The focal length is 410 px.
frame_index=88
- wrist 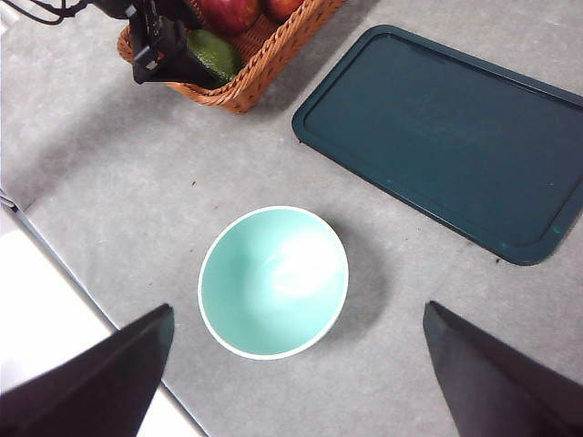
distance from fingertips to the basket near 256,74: 0.326 metres
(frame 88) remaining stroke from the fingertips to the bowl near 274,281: 0.221 metres
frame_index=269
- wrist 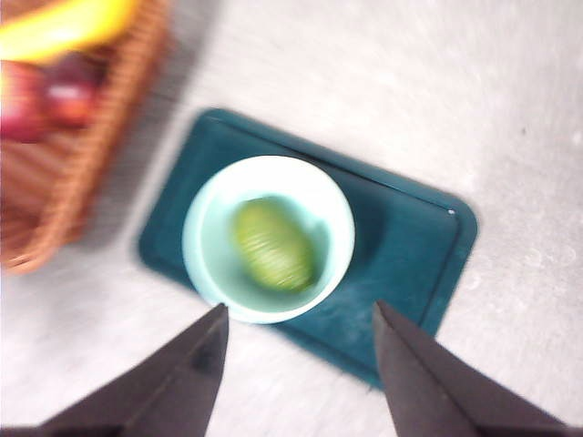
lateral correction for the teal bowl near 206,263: left
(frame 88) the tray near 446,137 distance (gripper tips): 0.310 metres
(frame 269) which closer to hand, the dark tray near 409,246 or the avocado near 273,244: the avocado
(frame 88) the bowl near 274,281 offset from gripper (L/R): left by 0.022 metres
